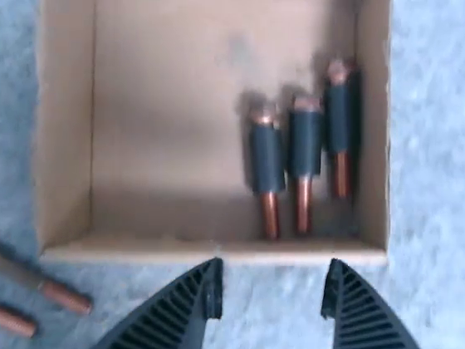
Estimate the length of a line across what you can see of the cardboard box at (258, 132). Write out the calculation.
True span ≈ 15.4 cm
Edge pixels: (36, 132), (387, 132)
Span in the image = 387 - 36 = 351 px
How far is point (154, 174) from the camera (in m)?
0.211
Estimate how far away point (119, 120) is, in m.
0.211
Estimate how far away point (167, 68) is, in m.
0.212
